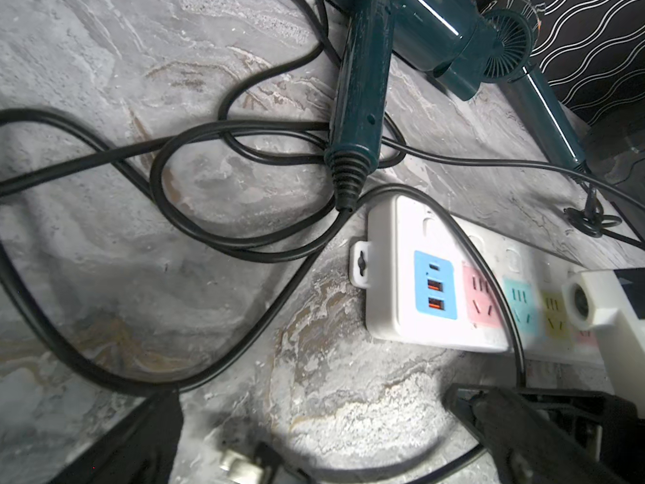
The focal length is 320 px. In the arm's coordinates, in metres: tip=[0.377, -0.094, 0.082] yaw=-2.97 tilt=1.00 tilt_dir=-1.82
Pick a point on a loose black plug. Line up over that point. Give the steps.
Loose black plug: at (275, 481)
Where the gripper would land: (254, 394)
Error right in the picture: about 0.001 m
Error up in the picture: about -0.025 m
Picture right, in the arm's axes = (cos(yaw), sin(yaw)) = (cos(-2.97), sin(-2.97)) = (-0.985, -0.171)
Picture up, in the arm's axes = (-sin(yaw), cos(yaw)) = (0.171, -0.985)
Move = error right * picture right + error up * picture up = 0.001 * (-0.985, -0.171) + (-0.025) * (0.171, -0.985) = (-0.005, 0.024) m
Target = tip + move = (0.377, -0.094) + (-0.005, 0.024) = (0.372, -0.070) m
Length of the move = sqrt((-0.005)^2 + 0.024^2) = 0.025 m
Lined up before moving (within 0.02 m)? 0.025 >= 0.02, so no
